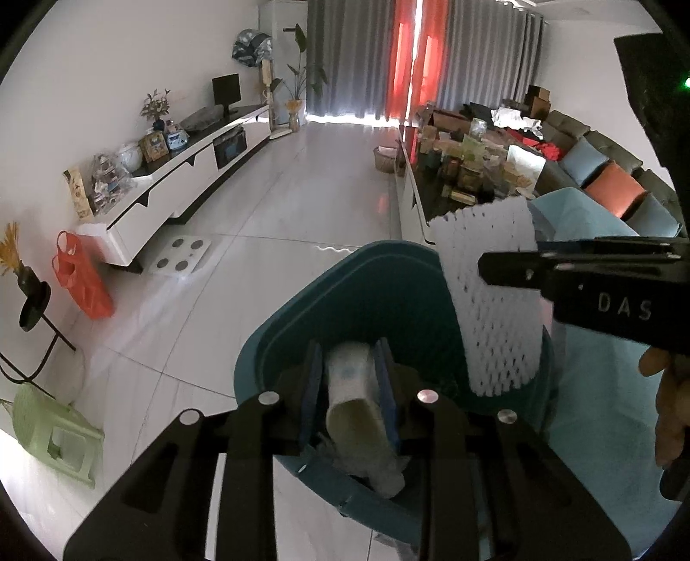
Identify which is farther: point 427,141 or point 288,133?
point 288,133

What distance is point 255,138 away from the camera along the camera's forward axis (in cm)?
209.6

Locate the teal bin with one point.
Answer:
[302,328]

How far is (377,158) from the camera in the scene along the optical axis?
1983 millimetres

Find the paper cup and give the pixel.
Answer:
(352,401)

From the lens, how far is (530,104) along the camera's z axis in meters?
2.193

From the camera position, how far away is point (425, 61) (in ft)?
7.767

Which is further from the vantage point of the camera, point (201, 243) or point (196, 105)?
point (196, 105)

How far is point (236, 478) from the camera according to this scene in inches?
1.68

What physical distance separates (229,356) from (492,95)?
3.954 m

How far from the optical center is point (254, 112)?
1.964 metres

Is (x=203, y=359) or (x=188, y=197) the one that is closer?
(x=203, y=359)

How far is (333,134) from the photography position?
266.2 cm

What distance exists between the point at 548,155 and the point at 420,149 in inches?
66.24

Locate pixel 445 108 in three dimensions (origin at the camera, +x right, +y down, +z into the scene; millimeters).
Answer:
(1296, -2277, 2779)

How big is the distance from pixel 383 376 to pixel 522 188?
111.4cm

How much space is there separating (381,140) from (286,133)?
3.556 ft

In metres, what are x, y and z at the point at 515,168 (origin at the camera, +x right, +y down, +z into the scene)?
(0.702, -0.469, 0.869)

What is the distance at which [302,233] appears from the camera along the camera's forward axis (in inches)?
54.60
